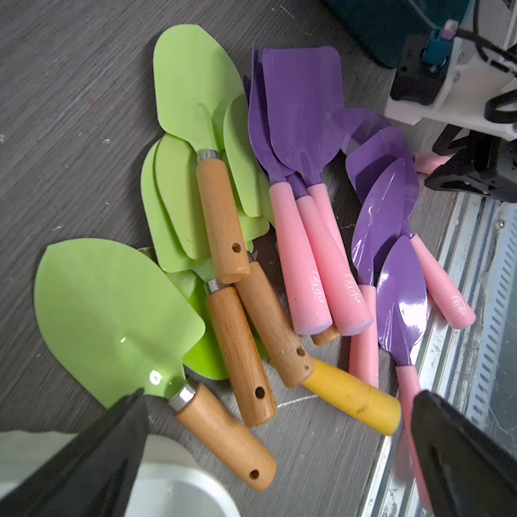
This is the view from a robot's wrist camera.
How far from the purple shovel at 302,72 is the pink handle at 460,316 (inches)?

10.0

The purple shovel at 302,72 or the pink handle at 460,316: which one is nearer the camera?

purple shovel

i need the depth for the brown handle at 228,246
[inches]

6.8

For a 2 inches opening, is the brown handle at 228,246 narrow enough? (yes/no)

Yes.

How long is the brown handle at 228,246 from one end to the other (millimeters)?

80

